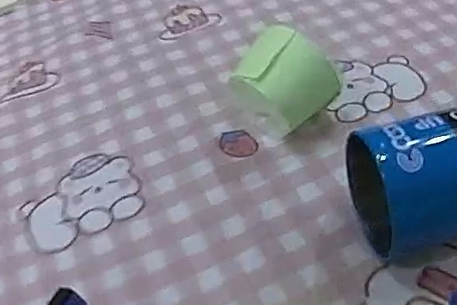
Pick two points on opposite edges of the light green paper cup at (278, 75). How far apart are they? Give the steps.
True span ≈ 5.6 cm
Opposite edges: (247, 51), (321, 109)
Span in pixels = √((321 − 247)² + (109 − 51)²) = 94 px
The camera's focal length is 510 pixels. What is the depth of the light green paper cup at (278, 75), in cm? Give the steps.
Depth = focal length × true span ÷ span in pixels = 510 × 5.6 ÷ 94 = 30.4 cm
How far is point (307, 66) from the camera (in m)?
0.293
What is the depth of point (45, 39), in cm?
43.5
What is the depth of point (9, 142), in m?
0.343
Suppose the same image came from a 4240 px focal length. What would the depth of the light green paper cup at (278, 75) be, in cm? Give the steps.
Depth = focal length × true span ÷ span in pixels = 4240 × 5.6 ÷ 94 = 252.6 cm
